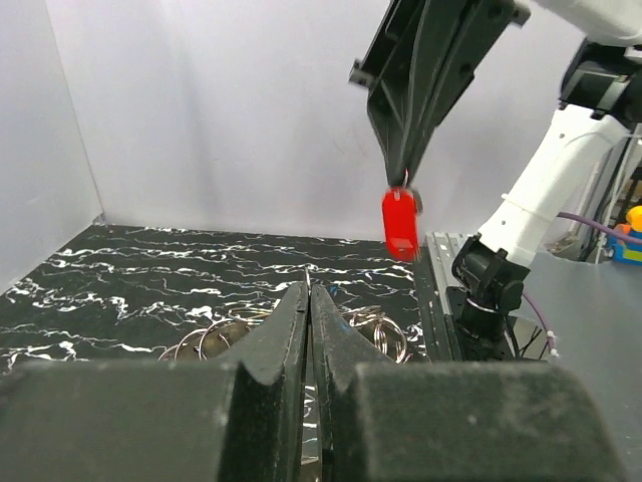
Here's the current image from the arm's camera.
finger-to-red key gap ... 12.7 centimetres.
